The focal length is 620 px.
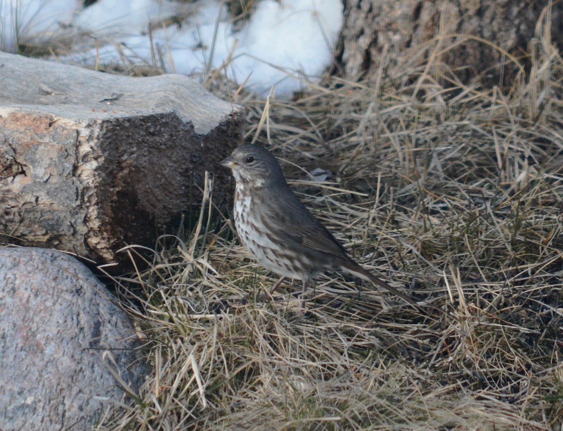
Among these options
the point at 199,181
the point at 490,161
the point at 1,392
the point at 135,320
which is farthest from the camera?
the point at 490,161

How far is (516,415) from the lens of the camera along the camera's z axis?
2.79 m

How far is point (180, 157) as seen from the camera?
12.5 feet

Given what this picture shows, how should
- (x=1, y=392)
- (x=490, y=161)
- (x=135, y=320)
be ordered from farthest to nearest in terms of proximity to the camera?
(x=490, y=161)
(x=135, y=320)
(x=1, y=392)

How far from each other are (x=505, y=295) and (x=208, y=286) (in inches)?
68.7

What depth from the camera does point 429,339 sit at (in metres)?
3.42

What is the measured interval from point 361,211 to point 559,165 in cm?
163

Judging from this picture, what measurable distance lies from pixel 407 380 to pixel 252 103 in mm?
3197

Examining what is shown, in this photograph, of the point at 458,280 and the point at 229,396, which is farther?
the point at 458,280

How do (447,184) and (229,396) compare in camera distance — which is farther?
(447,184)

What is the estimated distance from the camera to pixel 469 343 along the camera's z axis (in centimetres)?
327

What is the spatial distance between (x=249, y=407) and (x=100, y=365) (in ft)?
2.47

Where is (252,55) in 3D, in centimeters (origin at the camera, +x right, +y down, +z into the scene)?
(-30, -167, 647)

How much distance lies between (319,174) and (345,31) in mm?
1912

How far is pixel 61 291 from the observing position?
316 centimetres

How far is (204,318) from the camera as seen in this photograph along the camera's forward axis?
3404 mm

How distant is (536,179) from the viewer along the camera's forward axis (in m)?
4.40

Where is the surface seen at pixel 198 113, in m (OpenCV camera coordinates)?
(-0.55, -0.67, 4.07)

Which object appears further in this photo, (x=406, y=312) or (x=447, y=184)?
(x=447, y=184)

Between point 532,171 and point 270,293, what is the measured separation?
2327mm

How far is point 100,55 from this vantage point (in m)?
6.26

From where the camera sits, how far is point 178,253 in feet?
12.7

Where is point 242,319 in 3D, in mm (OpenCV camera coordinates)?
(-203, 543, 3254)
